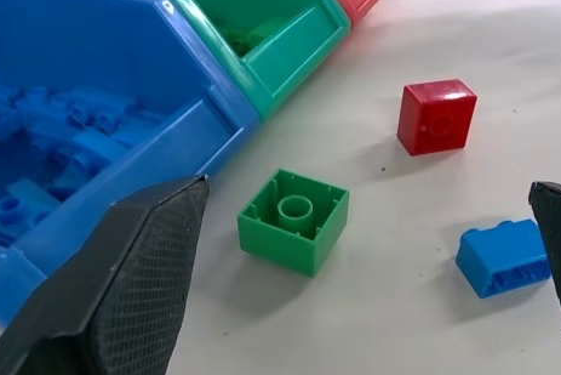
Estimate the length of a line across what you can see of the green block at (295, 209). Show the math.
Real span ≈ 3.5 cm
Edges: (275, 261), (308, 178)
Span in pixels = √((308 - 275)² + (261 - 178)²) = 89 px
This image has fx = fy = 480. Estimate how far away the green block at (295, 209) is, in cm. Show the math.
Distance from the camera = focal length × real span / span in pixels = 480 × 3.5 / 89 = 18.9 cm
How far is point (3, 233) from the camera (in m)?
0.159
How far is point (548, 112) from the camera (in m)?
0.282
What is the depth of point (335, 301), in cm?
17.5
